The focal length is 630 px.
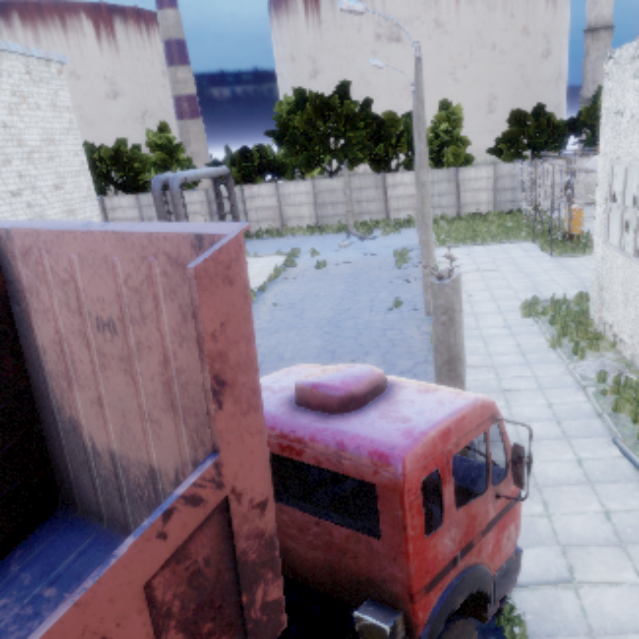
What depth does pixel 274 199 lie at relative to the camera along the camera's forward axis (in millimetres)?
54778

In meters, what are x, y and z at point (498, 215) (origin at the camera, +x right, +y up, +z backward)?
(13.84, 7.57, -49.01)

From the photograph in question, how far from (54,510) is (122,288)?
112 inches

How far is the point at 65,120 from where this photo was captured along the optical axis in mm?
36623

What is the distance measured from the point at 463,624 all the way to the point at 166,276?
511 cm

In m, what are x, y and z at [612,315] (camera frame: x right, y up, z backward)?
(9.00, 0.08, -18.73)

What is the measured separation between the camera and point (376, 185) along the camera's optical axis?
175 feet

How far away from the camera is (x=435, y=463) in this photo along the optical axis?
5.66m

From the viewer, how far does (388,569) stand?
5711 millimetres

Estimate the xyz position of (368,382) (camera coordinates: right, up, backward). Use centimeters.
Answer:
(54, -69, -659)

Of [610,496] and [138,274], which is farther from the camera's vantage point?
[610,496]

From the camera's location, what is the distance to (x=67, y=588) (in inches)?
203

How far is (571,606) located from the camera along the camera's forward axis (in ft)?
26.4

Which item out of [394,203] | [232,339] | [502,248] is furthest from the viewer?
[394,203]

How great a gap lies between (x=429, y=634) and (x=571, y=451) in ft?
26.2

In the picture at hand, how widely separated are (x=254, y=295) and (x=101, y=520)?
2489 cm

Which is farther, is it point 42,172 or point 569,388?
point 42,172

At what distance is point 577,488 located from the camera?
1106cm

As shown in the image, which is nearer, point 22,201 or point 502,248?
point 22,201

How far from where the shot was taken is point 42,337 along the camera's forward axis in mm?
5564

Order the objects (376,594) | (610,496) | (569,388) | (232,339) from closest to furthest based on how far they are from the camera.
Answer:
(232,339) < (376,594) < (610,496) < (569,388)

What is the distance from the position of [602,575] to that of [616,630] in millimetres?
1144

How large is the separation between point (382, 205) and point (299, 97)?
10.1 metres
